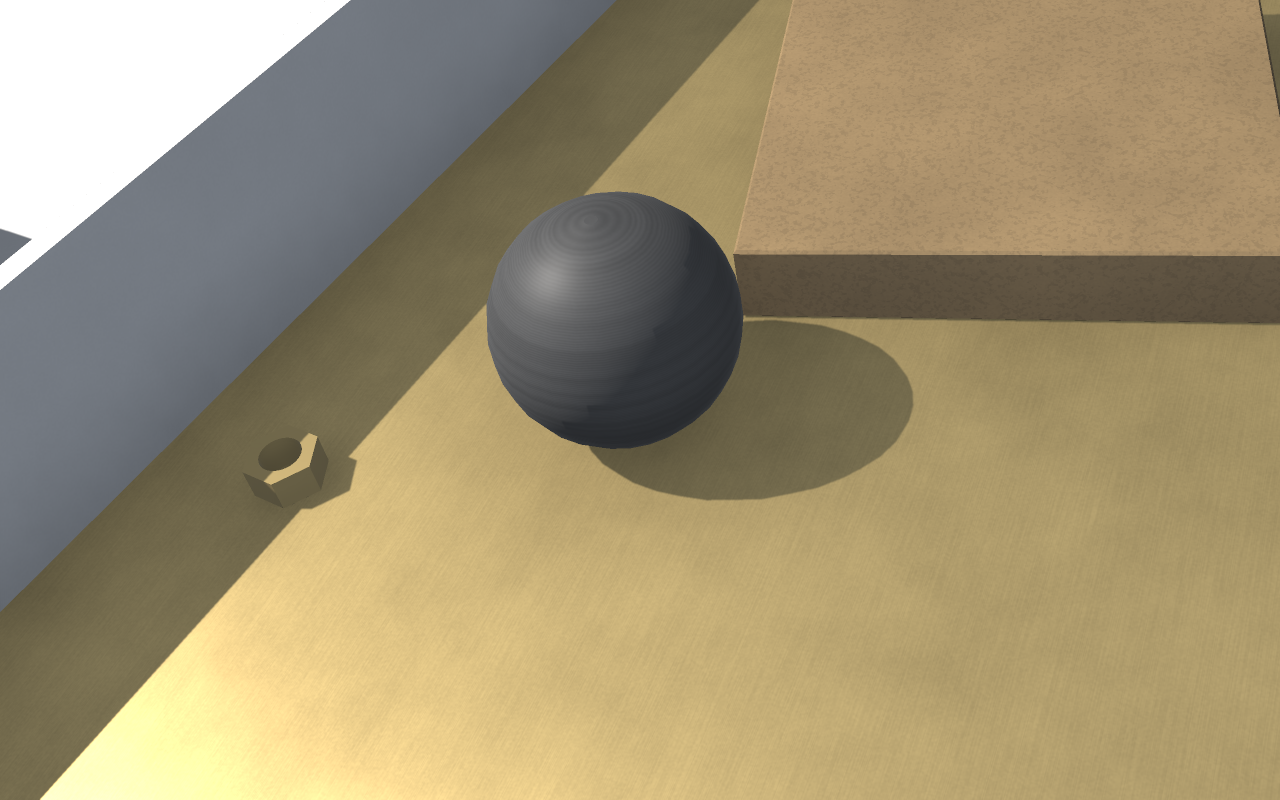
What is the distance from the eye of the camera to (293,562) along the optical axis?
372 millimetres

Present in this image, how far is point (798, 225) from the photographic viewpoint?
397 millimetres

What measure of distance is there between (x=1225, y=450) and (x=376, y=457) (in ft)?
0.732

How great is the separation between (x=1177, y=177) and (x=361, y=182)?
0.807 feet

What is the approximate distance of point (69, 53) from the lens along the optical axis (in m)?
0.587

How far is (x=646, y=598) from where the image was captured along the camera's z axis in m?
0.345

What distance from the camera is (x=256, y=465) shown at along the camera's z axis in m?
0.385

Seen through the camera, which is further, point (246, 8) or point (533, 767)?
point (246, 8)

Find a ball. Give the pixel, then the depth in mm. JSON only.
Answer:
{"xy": [614, 320], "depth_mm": 334}

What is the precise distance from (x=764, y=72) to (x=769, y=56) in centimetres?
1.0

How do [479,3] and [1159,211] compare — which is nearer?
[1159,211]

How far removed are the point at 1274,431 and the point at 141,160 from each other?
303mm

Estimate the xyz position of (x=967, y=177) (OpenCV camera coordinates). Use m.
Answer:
(0.093, -0.063, 0.399)

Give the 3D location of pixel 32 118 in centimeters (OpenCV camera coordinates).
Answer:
(-23.9, -11.1, 55.4)

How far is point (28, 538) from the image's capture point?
1.240 ft

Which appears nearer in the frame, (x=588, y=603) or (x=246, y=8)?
(x=588, y=603)

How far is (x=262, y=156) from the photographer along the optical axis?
1.356 ft

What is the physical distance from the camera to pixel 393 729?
33.0 cm
